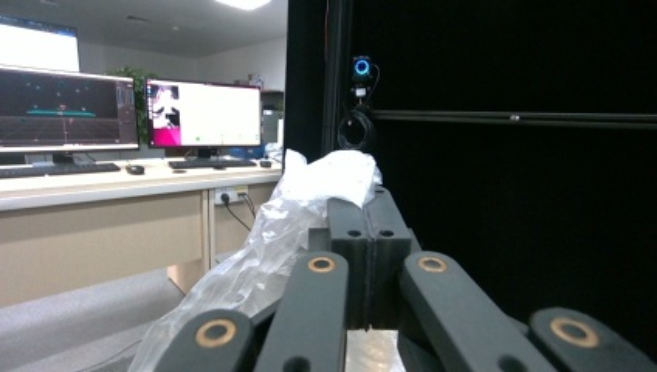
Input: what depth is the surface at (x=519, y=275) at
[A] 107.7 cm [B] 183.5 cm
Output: A
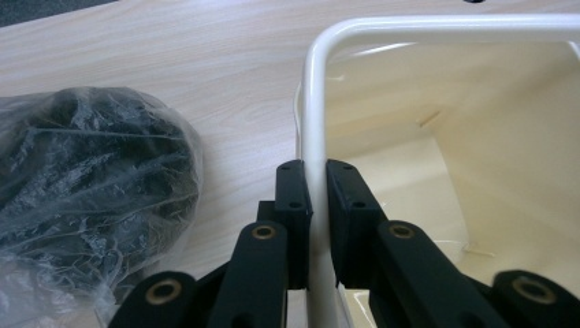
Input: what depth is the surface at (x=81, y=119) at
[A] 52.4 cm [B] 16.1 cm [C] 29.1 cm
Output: B
